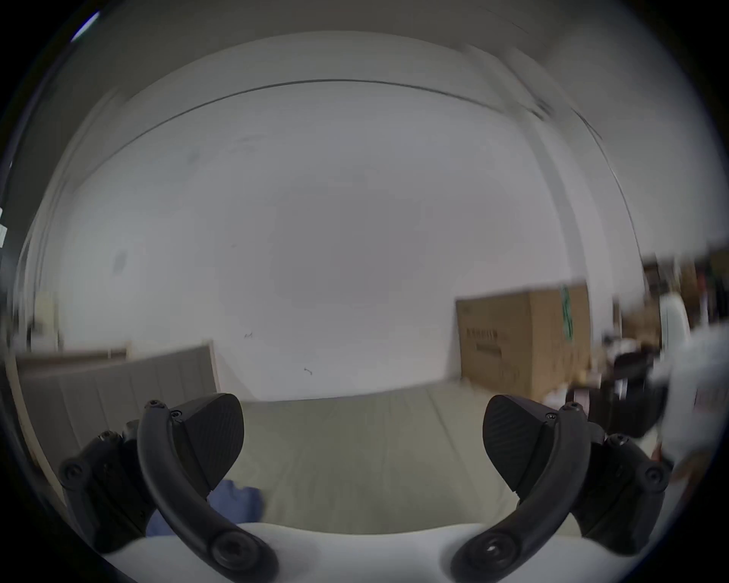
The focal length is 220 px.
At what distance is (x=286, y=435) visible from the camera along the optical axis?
0.725m

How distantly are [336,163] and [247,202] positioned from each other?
0.663 m

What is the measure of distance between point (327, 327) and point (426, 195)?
1084 mm

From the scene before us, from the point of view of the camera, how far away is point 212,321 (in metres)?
1.109

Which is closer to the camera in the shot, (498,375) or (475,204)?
(498,375)

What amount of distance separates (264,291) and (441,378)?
1197mm

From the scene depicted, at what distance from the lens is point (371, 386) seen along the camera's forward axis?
117.6 centimetres

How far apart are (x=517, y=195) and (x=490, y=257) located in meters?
0.718

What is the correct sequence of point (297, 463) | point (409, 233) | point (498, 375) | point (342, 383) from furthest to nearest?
point (409, 233) > point (342, 383) > point (498, 375) > point (297, 463)

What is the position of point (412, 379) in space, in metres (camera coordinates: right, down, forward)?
(0.284, 0.522, 1.207)

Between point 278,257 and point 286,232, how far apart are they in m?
0.163

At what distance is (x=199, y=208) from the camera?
1182 millimetres

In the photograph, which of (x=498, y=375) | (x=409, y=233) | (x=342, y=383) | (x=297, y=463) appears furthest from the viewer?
(x=409, y=233)

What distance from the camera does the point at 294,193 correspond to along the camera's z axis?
1.264 m

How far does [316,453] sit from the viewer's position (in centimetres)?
59.5

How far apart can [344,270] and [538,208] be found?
180.0 centimetres

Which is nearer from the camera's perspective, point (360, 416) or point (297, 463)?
point (297, 463)

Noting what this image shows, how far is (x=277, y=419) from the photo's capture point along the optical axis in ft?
2.865

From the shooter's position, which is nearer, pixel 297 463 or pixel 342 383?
pixel 297 463

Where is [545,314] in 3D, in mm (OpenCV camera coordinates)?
(738, 92, 680)

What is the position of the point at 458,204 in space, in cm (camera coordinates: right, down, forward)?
(66.3, -62.4, 136.4)

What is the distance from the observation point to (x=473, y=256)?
4.376 ft

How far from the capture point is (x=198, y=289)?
111.9cm
